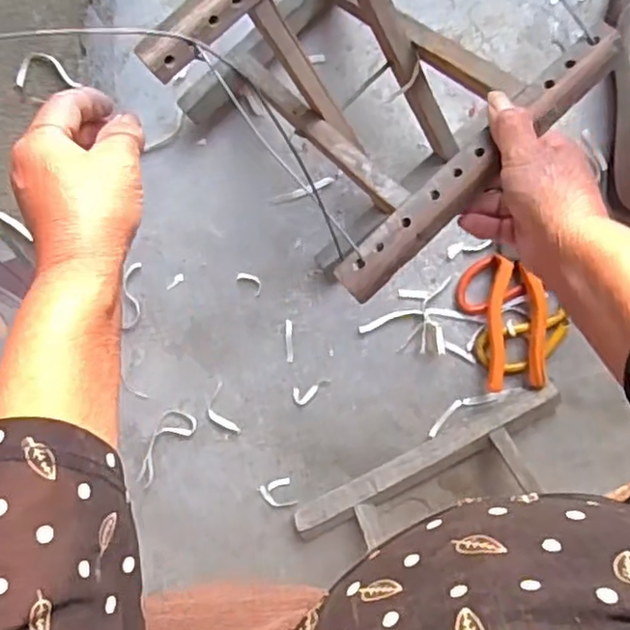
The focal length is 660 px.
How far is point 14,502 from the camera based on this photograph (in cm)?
26.7

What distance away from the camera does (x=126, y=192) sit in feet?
1.119

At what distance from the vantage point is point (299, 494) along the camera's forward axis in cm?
69.3

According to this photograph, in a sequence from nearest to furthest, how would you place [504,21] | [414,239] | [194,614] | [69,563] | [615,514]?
[69,563]
[615,514]
[194,614]
[414,239]
[504,21]

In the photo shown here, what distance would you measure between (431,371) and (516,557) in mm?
407

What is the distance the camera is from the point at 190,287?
662 millimetres

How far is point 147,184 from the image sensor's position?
644mm

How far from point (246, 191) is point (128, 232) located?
318 millimetres

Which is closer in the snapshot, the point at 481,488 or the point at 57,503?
the point at 57,503

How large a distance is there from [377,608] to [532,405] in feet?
1.377

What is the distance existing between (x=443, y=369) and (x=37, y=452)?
0.466m

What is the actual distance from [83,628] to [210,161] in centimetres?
46.7

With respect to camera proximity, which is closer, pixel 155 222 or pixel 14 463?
pixel 14 463

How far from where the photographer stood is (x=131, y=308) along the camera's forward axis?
0.659m

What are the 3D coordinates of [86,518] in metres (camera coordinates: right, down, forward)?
(-0.099, 0.088, 0.285)

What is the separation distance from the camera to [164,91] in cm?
64.2

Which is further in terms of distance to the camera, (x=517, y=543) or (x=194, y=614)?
(x=194, y=614)

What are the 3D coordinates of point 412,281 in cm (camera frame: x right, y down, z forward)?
(9.7, -3.4, 66.5)

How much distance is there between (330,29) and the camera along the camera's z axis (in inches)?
24.34

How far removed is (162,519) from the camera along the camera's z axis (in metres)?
0.690

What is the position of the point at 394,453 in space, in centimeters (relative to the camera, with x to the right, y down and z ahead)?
(8.1, 14.1, 67.8)

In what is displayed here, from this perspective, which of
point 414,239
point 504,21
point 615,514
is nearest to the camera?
point 615,514

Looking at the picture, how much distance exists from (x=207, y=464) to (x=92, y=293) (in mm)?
402
